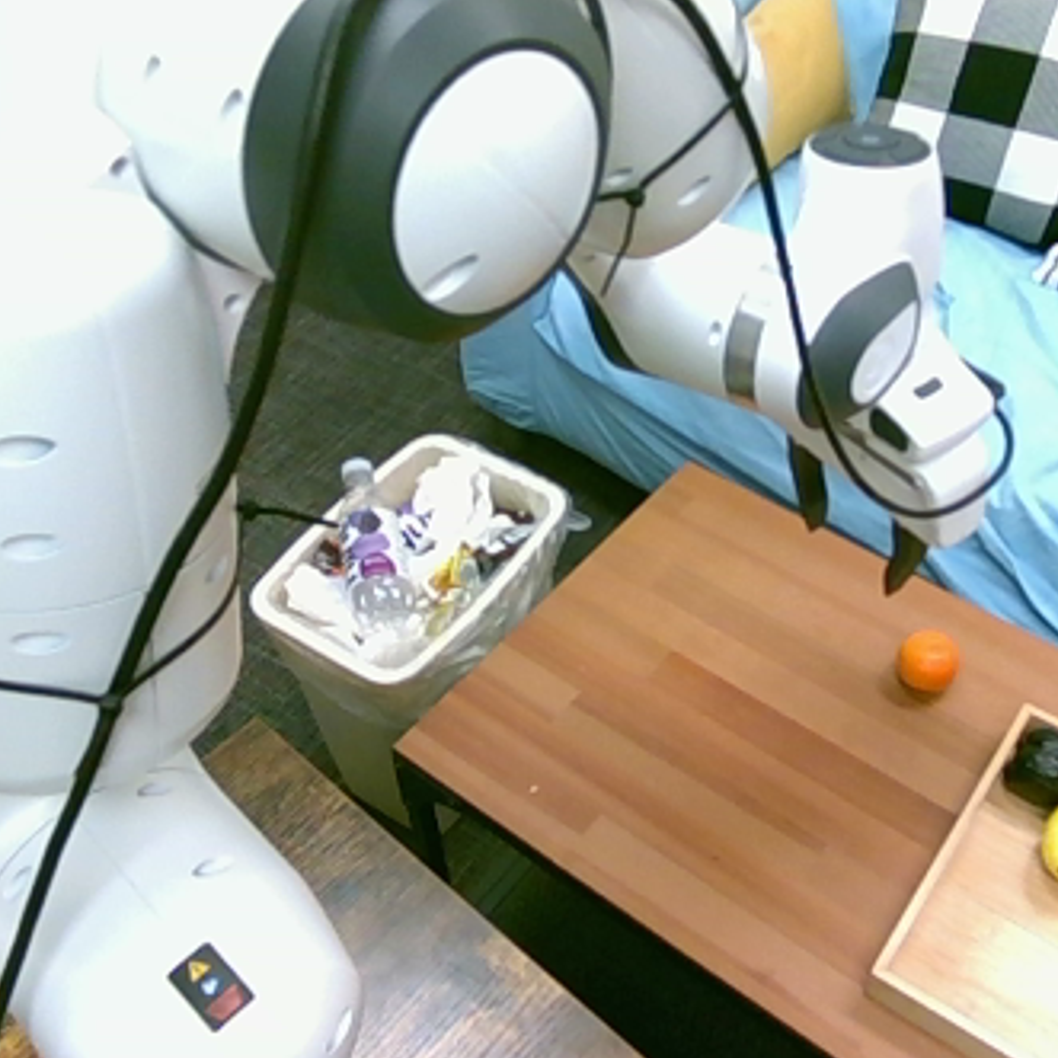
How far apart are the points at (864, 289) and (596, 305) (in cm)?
15.6
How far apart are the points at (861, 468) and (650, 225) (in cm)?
39.5
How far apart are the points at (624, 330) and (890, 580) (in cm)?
30.7
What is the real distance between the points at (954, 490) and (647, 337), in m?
0.22
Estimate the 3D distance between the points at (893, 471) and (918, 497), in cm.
2.5
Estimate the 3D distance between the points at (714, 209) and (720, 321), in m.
0.18
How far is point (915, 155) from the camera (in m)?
0.71
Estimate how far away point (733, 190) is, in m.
0.52
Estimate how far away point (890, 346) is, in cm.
71.2
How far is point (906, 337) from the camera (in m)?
0.72
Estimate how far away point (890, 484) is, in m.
0.85
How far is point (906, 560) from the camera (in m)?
0.90
